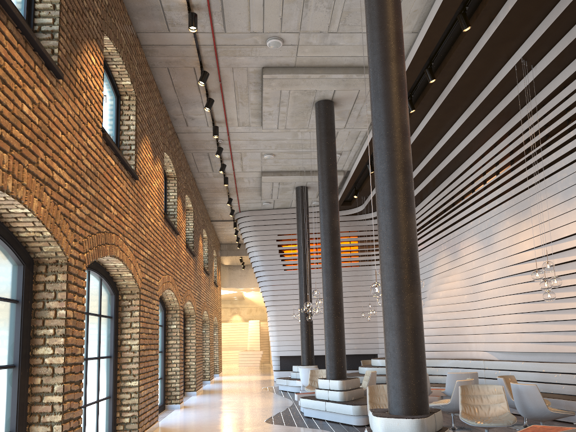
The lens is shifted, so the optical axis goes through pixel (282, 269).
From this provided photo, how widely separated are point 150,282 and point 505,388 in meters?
5.89

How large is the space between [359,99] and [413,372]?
6628 mm

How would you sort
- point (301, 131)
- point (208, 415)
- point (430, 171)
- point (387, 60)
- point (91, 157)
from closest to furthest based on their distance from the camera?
point (387, 60) → point (91, 157) → point (208, 415) → point (301, 131) → point (430, 171)

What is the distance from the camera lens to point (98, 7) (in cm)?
581

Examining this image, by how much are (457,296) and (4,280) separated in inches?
383

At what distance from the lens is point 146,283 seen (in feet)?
26.0

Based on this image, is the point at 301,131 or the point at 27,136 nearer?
the point at 27,136

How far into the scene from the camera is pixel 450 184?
41.4ft

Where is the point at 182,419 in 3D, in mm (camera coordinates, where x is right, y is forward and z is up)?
(-1875, 9325, -2825)

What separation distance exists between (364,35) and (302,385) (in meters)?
8.44

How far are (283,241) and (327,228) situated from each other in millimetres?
8629

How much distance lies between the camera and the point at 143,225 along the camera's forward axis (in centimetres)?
778

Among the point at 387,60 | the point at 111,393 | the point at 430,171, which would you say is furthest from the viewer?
the point at 430,171

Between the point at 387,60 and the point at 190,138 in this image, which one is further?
the point at 190,138

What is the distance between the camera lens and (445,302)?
11877 millimetres

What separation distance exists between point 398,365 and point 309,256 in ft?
33.4

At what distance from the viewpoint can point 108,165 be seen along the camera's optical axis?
601 cm

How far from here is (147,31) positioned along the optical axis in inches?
298

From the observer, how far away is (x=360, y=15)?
734cm

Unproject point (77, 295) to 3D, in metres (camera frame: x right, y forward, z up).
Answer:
(-2.04, 4.94, -0.26)

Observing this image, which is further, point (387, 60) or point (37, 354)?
point (387, 60)

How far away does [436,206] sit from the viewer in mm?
13467

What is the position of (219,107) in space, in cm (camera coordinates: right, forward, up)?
(-127, 1005, 329)
